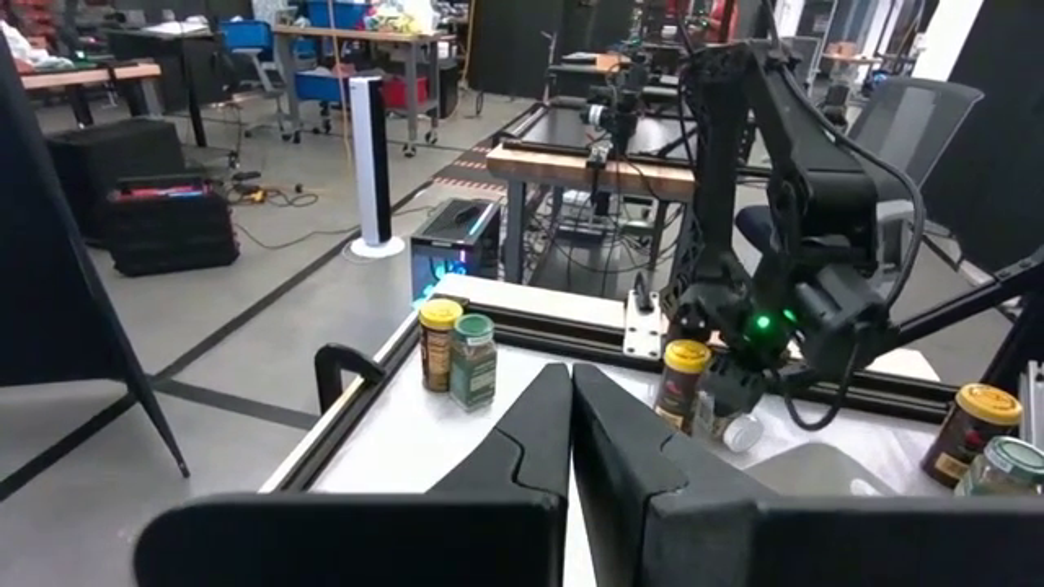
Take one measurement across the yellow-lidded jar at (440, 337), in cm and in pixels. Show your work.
Actual size ≈ 11.2 cm
Endpoints: (440, 299), (440, 390)
Size in the image = 390 − 299 = 91 px
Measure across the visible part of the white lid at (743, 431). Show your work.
Actual size ≈ 4.3 cm
Endpoints: (728, 447), (756, 419)
Size in the image = √((756 − 728)² + (447 − 419)²) = 40 px
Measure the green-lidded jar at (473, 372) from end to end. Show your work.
Actual size ≈ 11.3 cm
Endpoints: (473, 313), (473, 408)
Size in the image = 408 − 313 = 95 px
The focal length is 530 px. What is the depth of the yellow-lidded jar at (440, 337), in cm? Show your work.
Depth = focal length × actual size / size in the image = 530 × 11.2 / 91 = 65.2 cm
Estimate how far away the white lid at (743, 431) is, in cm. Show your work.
Depth = focal length × actual size / size in the image = 530 × 4.3 / 40 = 57.0 cm
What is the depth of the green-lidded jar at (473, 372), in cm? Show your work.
Depth = focal length × actual size / size in the image = 530 × 11.3 / 95 = 63.0 cm
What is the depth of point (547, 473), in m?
0.062
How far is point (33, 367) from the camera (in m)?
1.572
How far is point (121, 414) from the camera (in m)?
1.739
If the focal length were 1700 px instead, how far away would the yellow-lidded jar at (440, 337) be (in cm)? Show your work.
Depth = focal length × actual size / size in the image = 1700 × 11.2 / 91 = 209.2 cm
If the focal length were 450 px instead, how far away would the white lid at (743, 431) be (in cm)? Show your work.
Depth = focal length × actual size / size in the image = 450 × 4.3 / 40 = 48.4 cm
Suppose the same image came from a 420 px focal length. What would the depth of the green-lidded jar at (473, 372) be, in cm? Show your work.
Depth = focal length × actual size / size in the image = 420 × 11.3 / 95 = 50.0 cm
